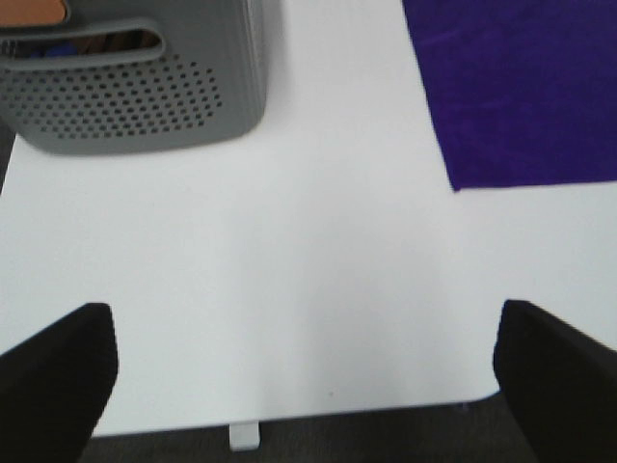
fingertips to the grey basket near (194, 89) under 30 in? Yep.
